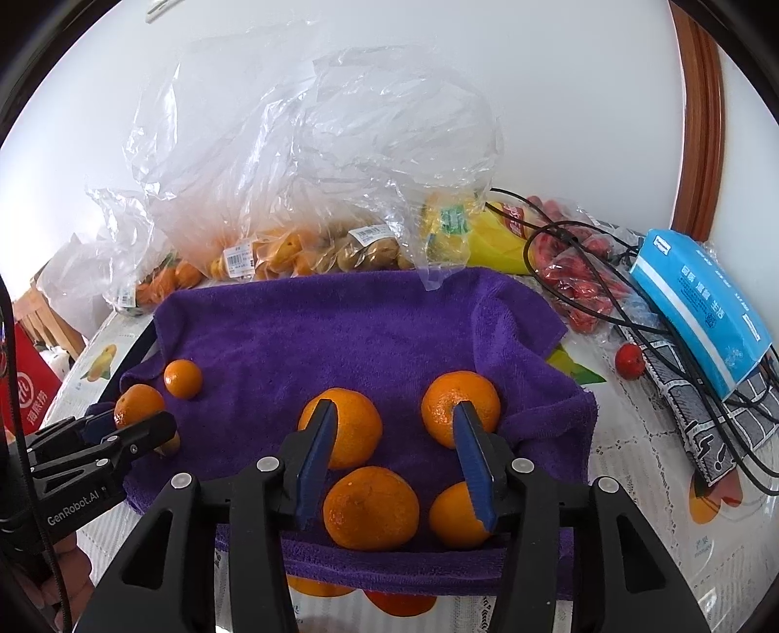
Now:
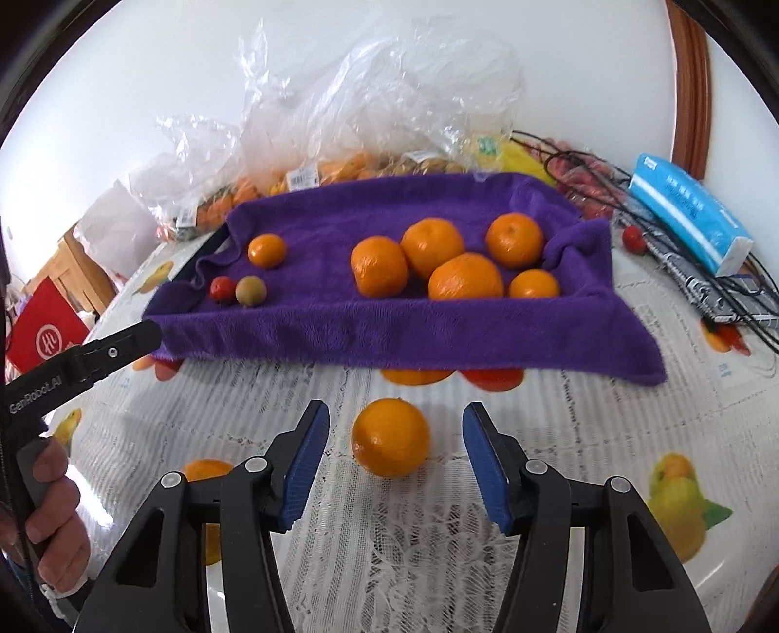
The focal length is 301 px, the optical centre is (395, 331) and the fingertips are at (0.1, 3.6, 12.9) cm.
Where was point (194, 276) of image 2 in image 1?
[118, 399]
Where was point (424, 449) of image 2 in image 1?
out of view
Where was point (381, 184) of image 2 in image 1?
[313, 285]
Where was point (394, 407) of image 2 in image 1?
out of view
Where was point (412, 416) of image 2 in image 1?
out of view
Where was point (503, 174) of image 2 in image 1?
[467, 270]
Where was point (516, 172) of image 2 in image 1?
[486, 266]
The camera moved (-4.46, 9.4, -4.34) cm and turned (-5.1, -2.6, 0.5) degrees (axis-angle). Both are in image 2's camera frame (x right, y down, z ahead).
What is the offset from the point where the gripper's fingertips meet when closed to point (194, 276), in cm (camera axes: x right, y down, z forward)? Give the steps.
In image 1: (118, 399)
Lens distortion: too large to triangulate
Depth ≈ 23.8 cm
Right of the camera ≈ -19.2 cm
Down from the camera ≈ -5.3 cm
Offset = (right, down, depth) - fingertips = (-19.2, -5.3, 23.8) - (0.1, 3.6, 12.9) = (-19.3, -8.9, 10.9) cm
Between the fingers? no
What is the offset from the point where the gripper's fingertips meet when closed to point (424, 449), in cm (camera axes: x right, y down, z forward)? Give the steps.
In image 1: out of view, so can't triangulate
Depth ≈ 11.1 cm
Right of the camera ≈ 1.1 cm
Down from the camera ≈ 4.6 cm
Offset = (right, down, depth) - fingertips = (1.1, 4.6, 11.1) - (0.1, 3.6, 12.9) = (1.0, 1.0, -1.8) cm
Between the fingers? yes
